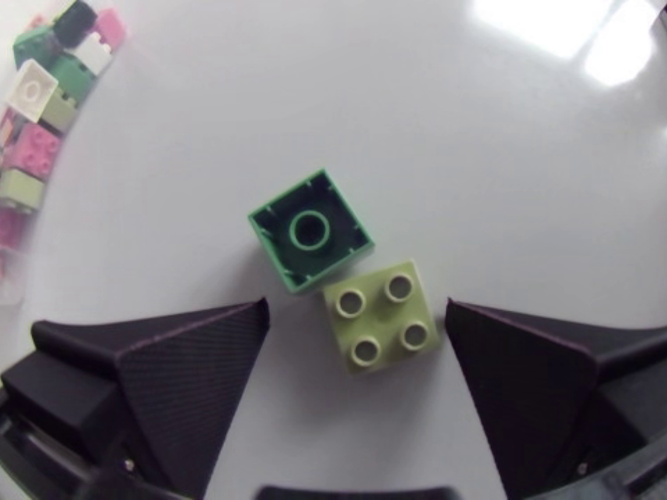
What depth would a depth sensor at the camera report for the dark green brick @ [311, 229] (cm)? -> 10.9
Between the dark green brick @ [311, 229] and pixel [170, 120], how far is it (cm)? -> 10.8
What depth would a depth sensor at the camera report for the light green brick @ [382, 318] (cm)? -> 9.7
How far away does pixel [313, 103] sit from the point where this was shot (cm)? -> 13.5
For this photo, is pixel [381, 345] or pixel [170, 120] closer to the camera? -> pixel [381, 345]
Pixel [313, 103] is how far from the light green brick @ [382, 318] (cm)? -> 10.0
What's the distance from my viewpoint to pixel [467, 18] (cm)? -> 13.6
